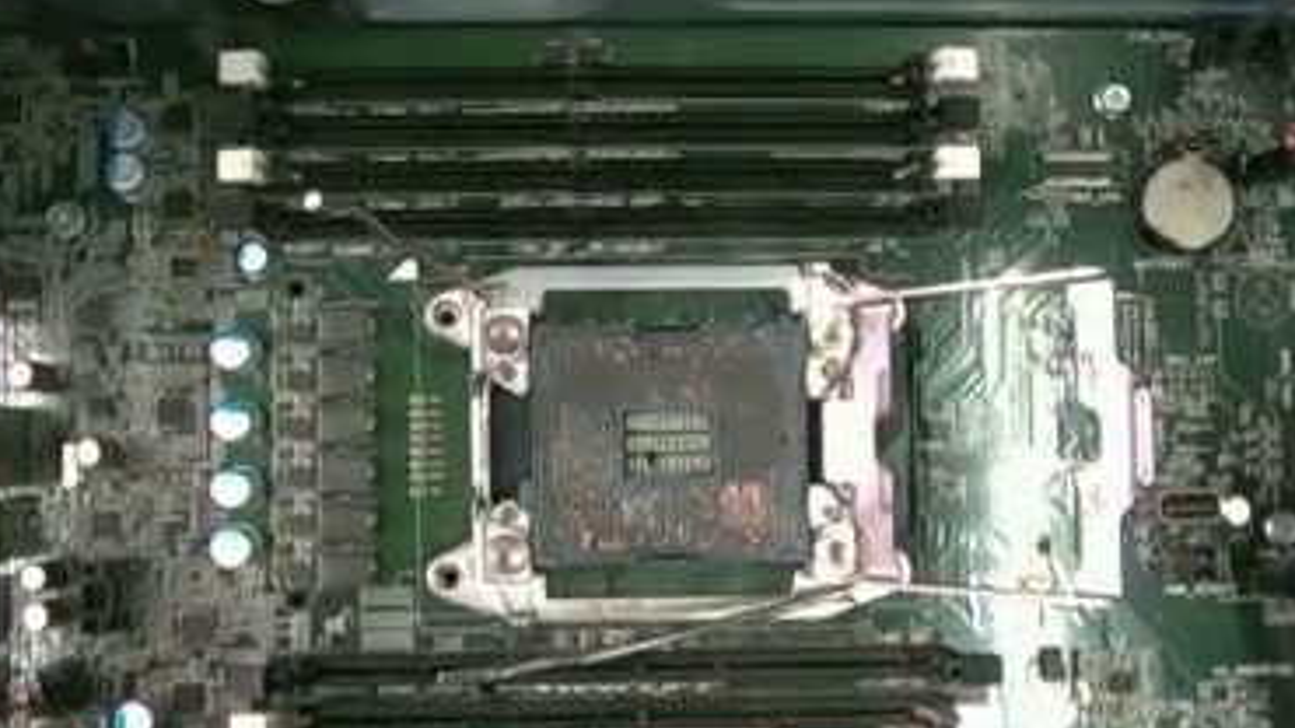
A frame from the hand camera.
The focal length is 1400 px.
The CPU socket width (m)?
0.086
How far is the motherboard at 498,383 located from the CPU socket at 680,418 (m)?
0.039
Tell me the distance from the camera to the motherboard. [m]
0.297
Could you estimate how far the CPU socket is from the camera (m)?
0.297
